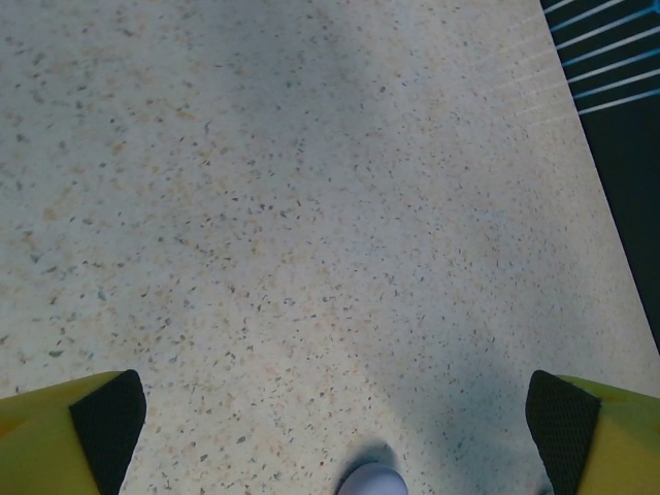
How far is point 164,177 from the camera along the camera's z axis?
6.94 inches

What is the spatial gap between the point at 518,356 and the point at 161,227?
0.308 meters

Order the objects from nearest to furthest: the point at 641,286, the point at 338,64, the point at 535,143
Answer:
the point at 338,64 < the point at 535,143 < the point at 641,286

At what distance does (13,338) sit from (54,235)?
0.040 meters

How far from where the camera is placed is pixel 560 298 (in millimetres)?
393

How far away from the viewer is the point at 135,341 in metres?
0.168

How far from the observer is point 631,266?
1.657 ft

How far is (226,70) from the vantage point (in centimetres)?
19.4

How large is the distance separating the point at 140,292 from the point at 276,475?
0.118 metres

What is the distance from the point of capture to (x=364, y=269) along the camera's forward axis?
0.797ft

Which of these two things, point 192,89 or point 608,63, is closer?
point 192,89

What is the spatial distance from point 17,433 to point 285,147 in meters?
0.173

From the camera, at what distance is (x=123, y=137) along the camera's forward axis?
16.7cm

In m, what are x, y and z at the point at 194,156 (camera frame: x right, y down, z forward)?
(-0.062, -0.042, 0.184)

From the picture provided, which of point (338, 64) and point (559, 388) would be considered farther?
point (338, 64)

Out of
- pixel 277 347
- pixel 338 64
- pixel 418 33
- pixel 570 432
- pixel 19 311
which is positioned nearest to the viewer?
pixel 570 432

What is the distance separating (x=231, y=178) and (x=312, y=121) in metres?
0.060

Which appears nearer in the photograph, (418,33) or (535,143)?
(418,33)

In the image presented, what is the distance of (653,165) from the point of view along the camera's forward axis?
41.7 centimetres

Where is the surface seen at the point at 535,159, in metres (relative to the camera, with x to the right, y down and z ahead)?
(0.191, -0.081, 0.369)

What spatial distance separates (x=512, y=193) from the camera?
0.343 metres

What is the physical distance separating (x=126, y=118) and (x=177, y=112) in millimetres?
22

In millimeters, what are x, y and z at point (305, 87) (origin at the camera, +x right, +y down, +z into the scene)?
(-13, -88, 221)
